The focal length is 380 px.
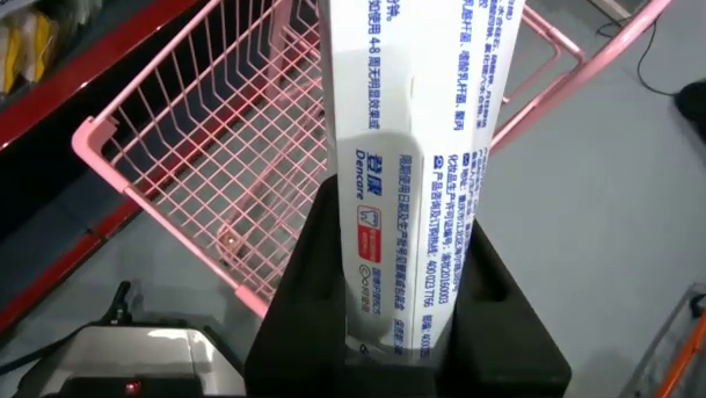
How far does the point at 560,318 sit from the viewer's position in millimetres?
1191

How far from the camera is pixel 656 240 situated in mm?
1306

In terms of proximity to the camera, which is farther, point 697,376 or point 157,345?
point 697,376

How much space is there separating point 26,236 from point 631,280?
1.756 metres

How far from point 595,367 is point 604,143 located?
75.1 cm

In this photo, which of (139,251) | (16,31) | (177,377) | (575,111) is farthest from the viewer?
(575,111)

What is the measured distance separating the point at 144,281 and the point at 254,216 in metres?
0.339

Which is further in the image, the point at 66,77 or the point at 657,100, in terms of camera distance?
the point at 657,100

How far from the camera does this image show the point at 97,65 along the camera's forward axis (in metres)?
0.653

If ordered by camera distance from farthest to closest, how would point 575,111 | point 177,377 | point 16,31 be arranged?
point 575,111
point 177,377
point 16,31

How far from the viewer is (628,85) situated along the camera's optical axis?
1.412 meters

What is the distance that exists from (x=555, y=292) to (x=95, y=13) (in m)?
1.357

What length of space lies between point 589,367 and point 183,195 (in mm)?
1336

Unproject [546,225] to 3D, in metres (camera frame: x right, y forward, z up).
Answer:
(0.628, 1.243, -0.087)

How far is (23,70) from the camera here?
593 millimetres

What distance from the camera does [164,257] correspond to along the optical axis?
1.051 m

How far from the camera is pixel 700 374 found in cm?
122.0

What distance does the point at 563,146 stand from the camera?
4.306 ft

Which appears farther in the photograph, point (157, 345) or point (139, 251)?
point (139, 251)

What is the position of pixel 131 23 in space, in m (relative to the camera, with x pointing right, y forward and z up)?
(-0.390, 0.662, 0.308)

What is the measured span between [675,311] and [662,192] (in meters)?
0.408

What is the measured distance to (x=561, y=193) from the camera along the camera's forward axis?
4.191 ft

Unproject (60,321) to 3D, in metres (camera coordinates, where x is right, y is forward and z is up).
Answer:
(-0.753, 0.969, -0.316)
